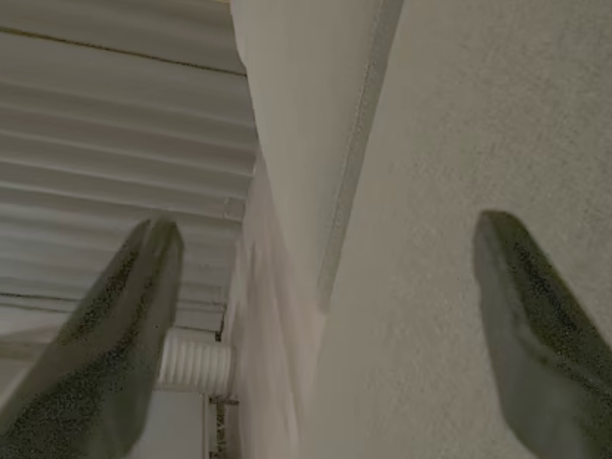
Along the camera's viewing axis, pixel (381,50) is 0.65 m out.
Pixel (409,102) is at a depth of 0.36 m.
The range from the camera to pixel (139,58) is 3.86 m.
The distance separating pixel (409,102) and pixel (223,105) is roughly 3.75 m.
